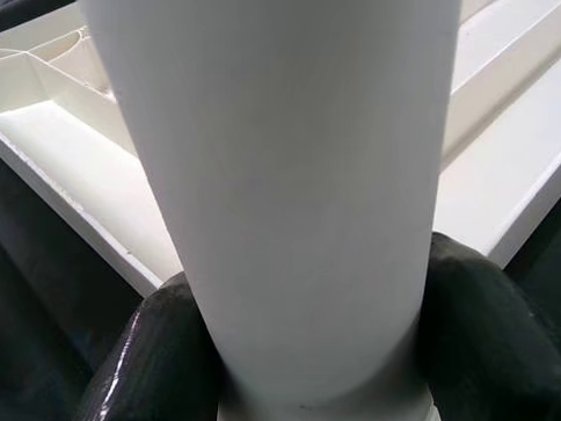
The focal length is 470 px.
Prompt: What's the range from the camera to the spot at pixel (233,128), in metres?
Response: I'd say 0.051 m.

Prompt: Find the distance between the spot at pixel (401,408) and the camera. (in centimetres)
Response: About 7.7 cm.

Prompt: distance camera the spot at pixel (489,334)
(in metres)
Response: It's about 0.061 m away.

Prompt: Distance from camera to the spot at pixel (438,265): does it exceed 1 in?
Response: Yes.

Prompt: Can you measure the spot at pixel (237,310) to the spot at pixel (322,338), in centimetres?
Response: About 1.2 cm apart.

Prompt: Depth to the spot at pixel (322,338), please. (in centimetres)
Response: The camera is 6.1 cm from the spot at pixel (322,338).

